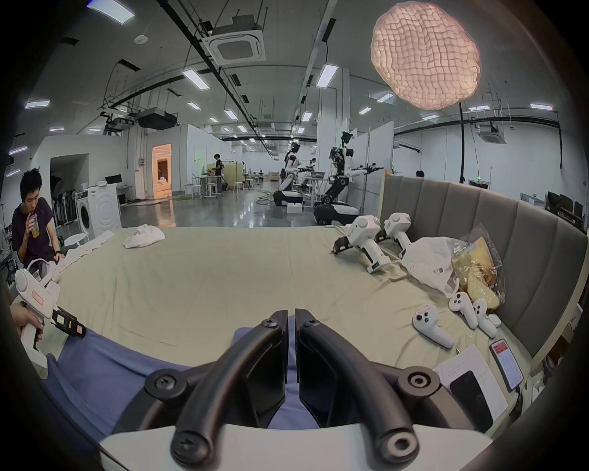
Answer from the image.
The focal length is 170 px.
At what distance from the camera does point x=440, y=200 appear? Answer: approximately 54.7 cm
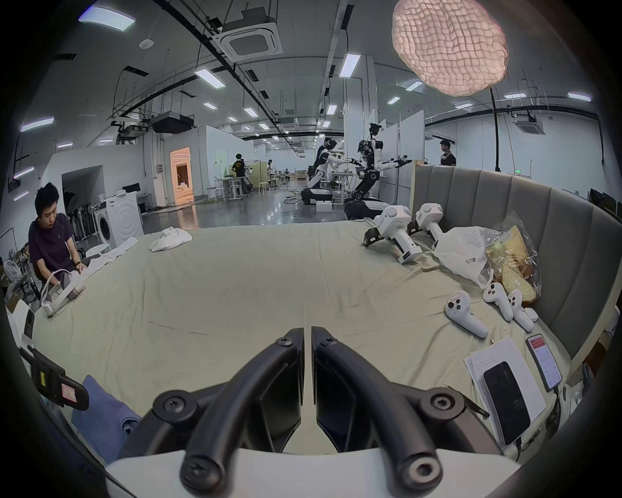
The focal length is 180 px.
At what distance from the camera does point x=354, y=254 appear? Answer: approximately 64.4 cm
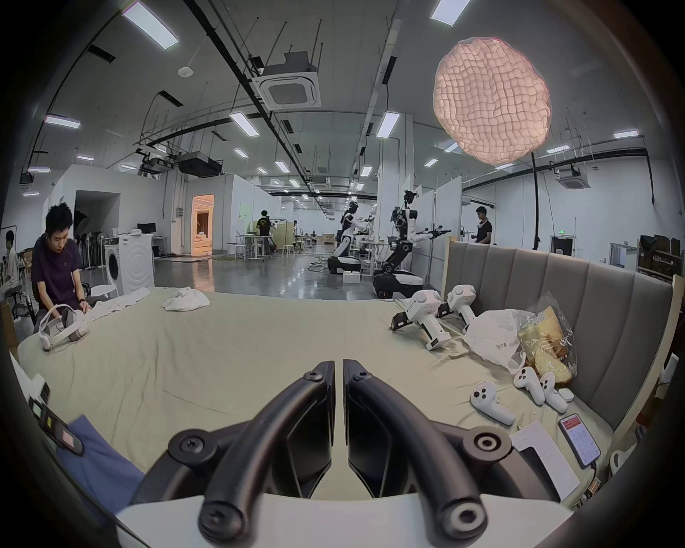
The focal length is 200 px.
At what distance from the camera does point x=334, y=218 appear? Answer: approximately 719.1 cm
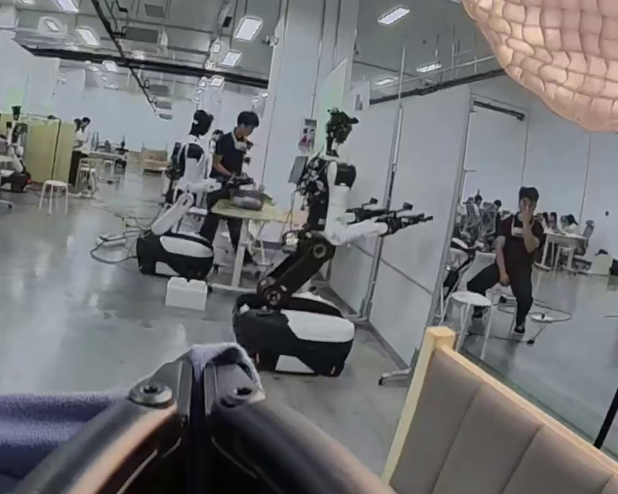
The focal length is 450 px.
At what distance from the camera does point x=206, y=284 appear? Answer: approximately 336.5 cm
